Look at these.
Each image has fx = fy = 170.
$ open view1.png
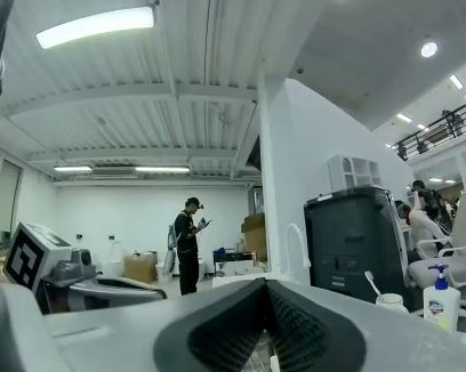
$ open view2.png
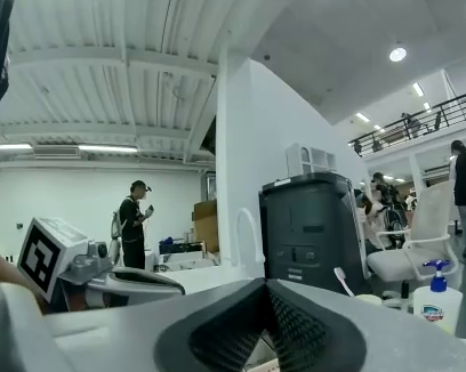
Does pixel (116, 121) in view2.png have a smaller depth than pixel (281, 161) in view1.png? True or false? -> False.
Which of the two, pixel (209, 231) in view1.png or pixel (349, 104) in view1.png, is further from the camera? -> Pixel (349, 104) in view1.png.
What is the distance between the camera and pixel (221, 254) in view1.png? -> 2.19 metres.
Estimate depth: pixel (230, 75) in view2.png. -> 1.34 metres.
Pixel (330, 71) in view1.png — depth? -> 4.19 metres.
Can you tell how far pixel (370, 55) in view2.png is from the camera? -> 3.43 metres.
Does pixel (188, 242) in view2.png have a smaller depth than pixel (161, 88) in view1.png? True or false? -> False.
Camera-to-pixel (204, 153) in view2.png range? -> 3.95 metres.
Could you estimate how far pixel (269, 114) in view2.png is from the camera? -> 2.54 metres.
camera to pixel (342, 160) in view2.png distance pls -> 3.06 metres.
